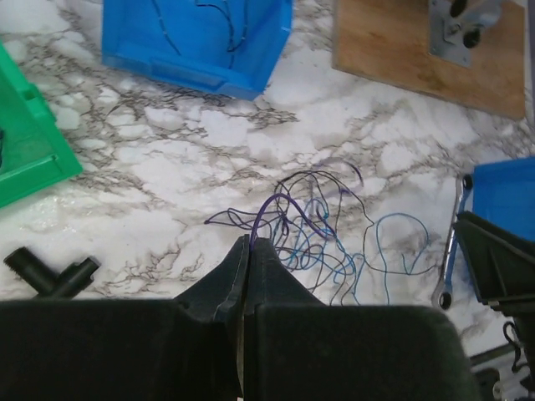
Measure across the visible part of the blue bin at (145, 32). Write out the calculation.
True size ≈ 15.7 cm
Edges: (102, 50), (282, 50)
Apparent size = 282 − 102 = 180 px
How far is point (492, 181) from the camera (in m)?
0.535
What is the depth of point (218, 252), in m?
0.370
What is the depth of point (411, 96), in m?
0.509
